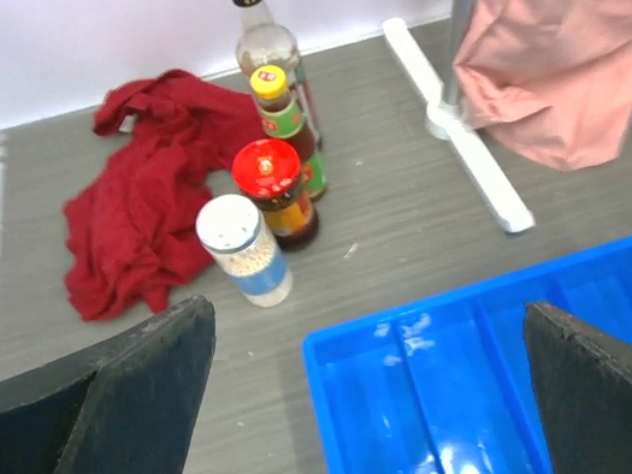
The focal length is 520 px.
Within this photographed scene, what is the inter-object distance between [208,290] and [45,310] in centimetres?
19.6

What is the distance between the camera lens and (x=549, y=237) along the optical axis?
569 mm

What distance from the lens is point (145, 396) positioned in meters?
0.107

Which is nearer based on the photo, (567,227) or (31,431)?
(31,431)

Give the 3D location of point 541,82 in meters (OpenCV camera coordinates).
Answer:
(0.275, -0.189, 0.609)

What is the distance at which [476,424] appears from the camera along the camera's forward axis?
0.492 meters

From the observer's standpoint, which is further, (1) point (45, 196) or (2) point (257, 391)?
(1) point (45, 196)

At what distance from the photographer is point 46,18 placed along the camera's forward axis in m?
0.676

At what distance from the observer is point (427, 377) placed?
52.1 cm

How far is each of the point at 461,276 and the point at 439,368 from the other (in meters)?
0.108

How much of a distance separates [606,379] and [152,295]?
55.7 cm

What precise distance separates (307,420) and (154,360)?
0.448m

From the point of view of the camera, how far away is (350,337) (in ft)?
1.612

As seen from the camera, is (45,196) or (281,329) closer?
(281,329)

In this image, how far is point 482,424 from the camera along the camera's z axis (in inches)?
19.32

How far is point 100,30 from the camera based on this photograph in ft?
2.305

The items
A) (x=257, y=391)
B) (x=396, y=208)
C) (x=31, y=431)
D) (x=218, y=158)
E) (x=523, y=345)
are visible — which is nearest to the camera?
(x=31, y=431)

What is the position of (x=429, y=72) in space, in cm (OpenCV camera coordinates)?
(15.2, -22.0, 68.6)

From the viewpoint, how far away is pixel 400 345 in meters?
0.524

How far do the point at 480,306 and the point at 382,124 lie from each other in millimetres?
297

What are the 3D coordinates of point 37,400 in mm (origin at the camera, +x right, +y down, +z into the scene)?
(-39, 23, 78)

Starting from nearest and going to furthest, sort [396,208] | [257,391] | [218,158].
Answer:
1. [257,391]
2. [396,208]
3. [218,158]

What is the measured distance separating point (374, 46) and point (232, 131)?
245 mm
